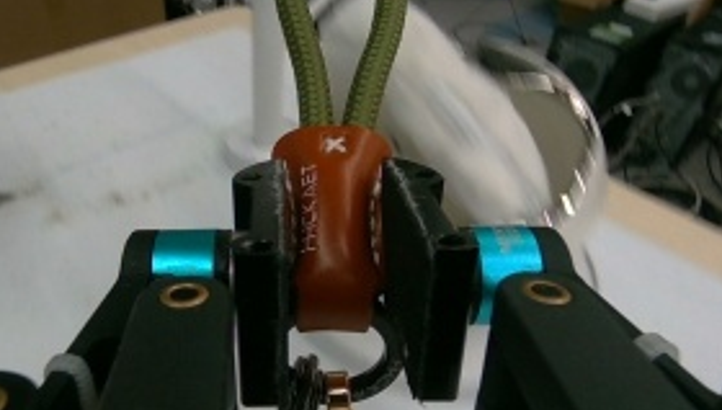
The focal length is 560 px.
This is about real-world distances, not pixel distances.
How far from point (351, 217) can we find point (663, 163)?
5.688ft

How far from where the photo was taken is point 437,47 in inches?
7.94

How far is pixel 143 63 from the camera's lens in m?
0.49

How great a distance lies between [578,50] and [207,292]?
154.4 cm

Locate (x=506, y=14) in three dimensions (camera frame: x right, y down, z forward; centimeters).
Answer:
(62.3, -83.1, 260.4)

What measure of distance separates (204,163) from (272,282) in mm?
315

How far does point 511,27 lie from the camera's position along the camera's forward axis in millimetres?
2457

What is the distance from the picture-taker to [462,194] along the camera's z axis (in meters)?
0.20

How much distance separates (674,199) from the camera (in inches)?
59.62

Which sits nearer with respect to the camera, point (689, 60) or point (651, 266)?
point (651, 266)

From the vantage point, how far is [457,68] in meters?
0.20

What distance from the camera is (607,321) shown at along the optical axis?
70mm

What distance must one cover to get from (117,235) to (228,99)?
0.18m

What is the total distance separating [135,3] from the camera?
6.247 feet

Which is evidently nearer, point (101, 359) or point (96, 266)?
point (101, 359)

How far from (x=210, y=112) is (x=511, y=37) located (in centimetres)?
216.8

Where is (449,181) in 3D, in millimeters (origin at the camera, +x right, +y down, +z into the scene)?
(29, -8, 195)

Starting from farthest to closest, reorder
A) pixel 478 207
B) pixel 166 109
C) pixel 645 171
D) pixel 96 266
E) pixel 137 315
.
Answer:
pixel 645 171, pixel 166 109, pixel 96 266, pixel 478 207, pixel 137 315

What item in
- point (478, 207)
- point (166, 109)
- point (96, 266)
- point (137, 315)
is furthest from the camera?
point (166, 109)

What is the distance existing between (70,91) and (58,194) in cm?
14.3

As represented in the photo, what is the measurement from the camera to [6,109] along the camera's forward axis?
0.41 m

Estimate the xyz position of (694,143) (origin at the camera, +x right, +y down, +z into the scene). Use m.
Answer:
(0.912, -0.167, 1.687)

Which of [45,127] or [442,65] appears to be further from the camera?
[45,127]
